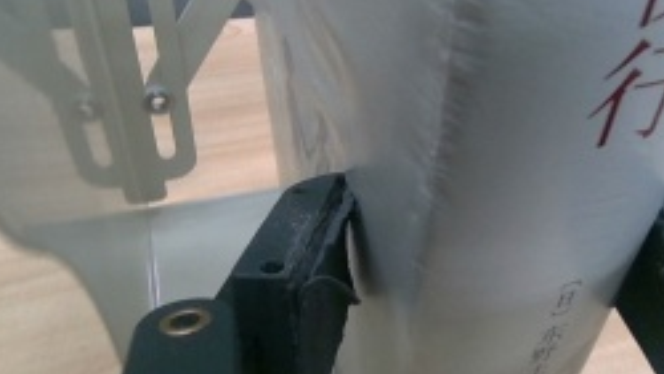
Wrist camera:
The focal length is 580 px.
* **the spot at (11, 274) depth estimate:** 22.7 cm
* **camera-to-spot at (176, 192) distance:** 25.9 cm
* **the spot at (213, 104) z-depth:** 31.4 cm
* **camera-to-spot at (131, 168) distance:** 23.3 cm
